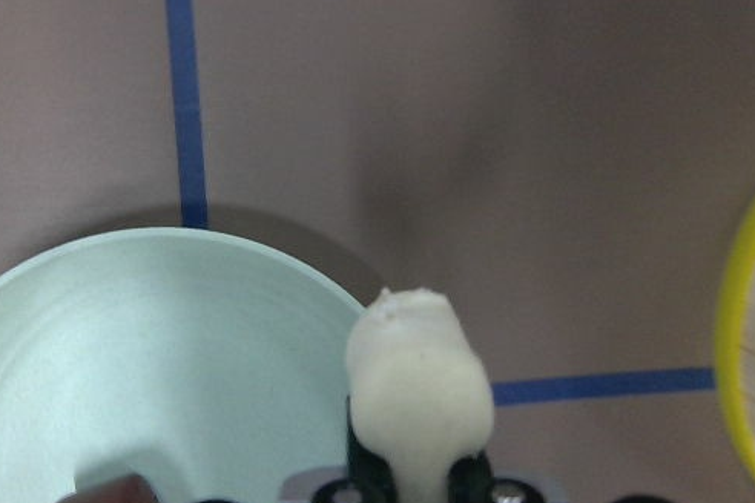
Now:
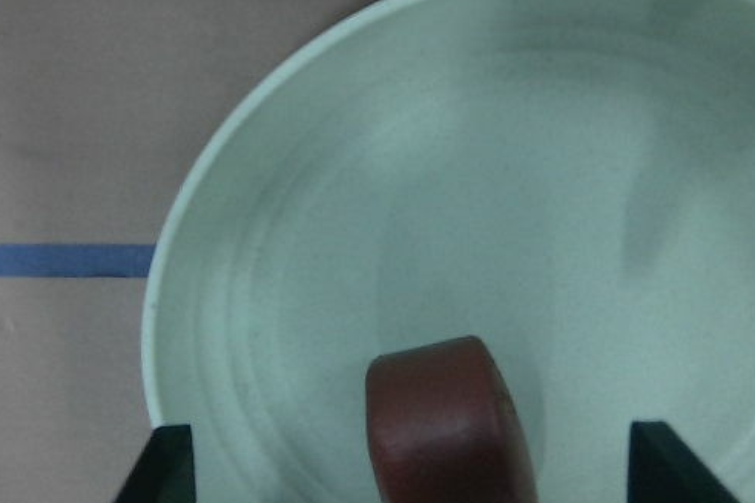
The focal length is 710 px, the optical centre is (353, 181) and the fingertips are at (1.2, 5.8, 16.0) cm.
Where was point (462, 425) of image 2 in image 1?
out of view
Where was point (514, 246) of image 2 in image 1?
[160, 405]
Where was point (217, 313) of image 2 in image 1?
out of view
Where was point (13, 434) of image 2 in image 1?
out of view
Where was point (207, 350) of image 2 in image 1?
out of view
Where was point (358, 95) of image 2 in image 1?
[39, 313]
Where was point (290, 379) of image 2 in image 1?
out of view
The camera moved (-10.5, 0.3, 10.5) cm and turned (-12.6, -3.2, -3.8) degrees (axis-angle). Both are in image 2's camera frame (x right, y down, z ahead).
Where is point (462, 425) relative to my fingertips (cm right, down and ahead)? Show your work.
Same point in image 1: out of view, so can't triangulate
Estimated depth ≈ 17.0 cm
Right of the camera = (x − centre x) × depth / focal length = (462 − 353) × 17.0 / 710 = 2.6 cm
Down from the camera = (y − centre y) × depth / focal length = (425 − 181) × 17.0 / 710 = 5.8 cm
From the fingertips = (right, down, depth) − fingertips = (2.6, 5.8, 17.0) − (1.2, 5.8, 16.0) = (1.4, 0.0, 1.0) cm
Would closing now pinch that exact spot? maybe
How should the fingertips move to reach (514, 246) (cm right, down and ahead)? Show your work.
Same point in image 1: (160, 405)
Lens distortion: small
Without the rotation = (160, 405) rotated by (12.6, 3.2, 3.8) degrees = (200, 229)
Parallax in x = 200 − 514 = -314 px
Pixels from centre = 200 − 353 = -153 px
Depth = (focal length × move right − pixels from centre × move ahead) / parallax = (710 × (-10.5) − (-153) × 10.5) / (-314) = (-7455 − (-1606.5)) / (-314) = -5848.5 / (-314) = 18.6 cm
Right of the camera = (x − centre x) × depth / focal length = (514 − 353) × 18.6 / 710 = 4.2 cm
Down from the camera = (y − centre y) × depth / focal length = (246 − 181) × 18.6 / 710 = 1.7 cm
From the fingertips = (right, down, depth) − fingertips = (4.2, 1.7, 18.6) − (1.2, 5.8, 16.0) = (3.0, -4.1, 2.6) cm
Would closing now pinch that exact spot? no
